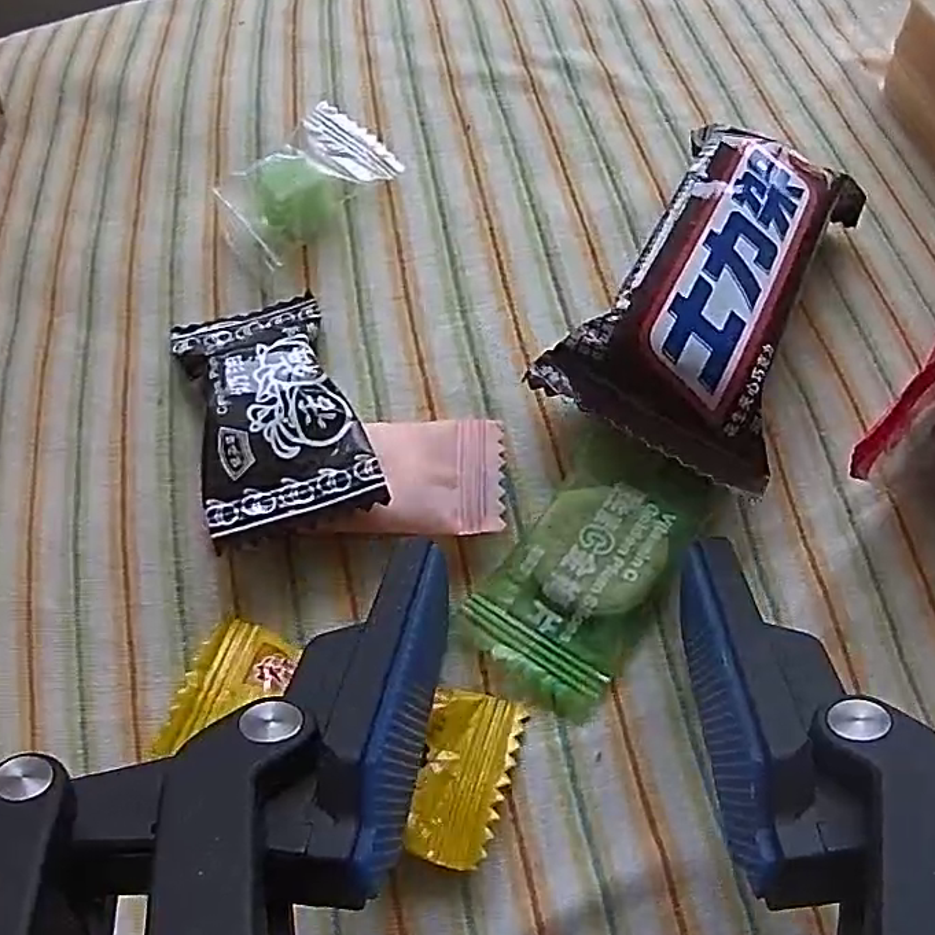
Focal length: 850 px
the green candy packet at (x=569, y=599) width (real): 2.4 cm
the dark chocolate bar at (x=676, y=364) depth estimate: 13.2 cm
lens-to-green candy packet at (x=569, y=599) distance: 12.2 cm
